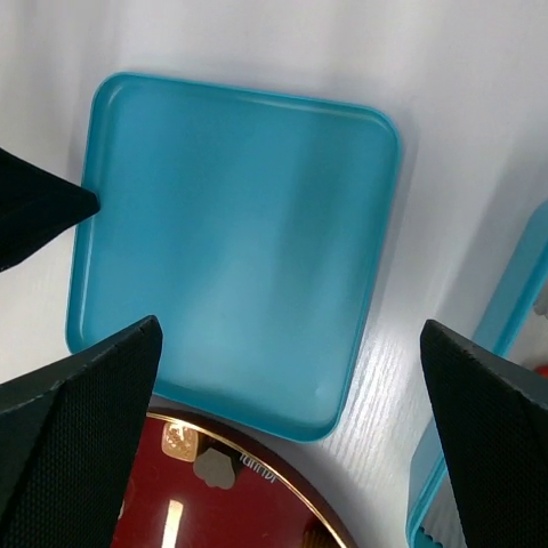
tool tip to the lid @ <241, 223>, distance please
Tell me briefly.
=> 12.1 cm.
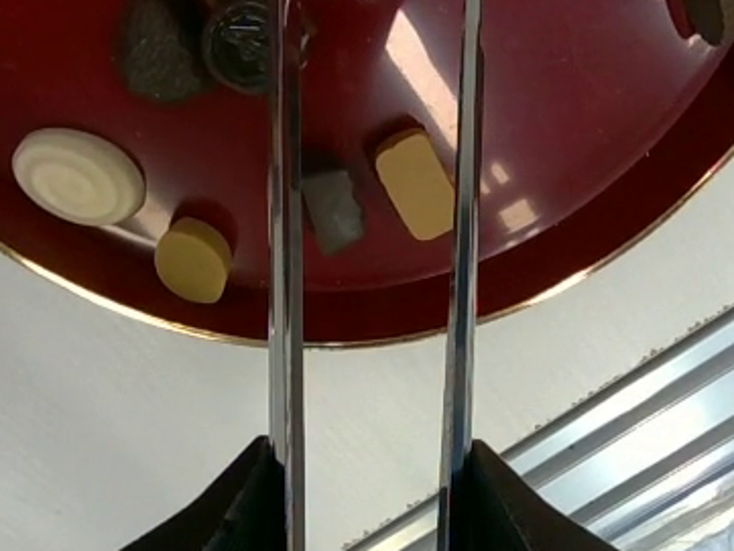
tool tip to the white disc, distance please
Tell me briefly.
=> 14.2 cm.
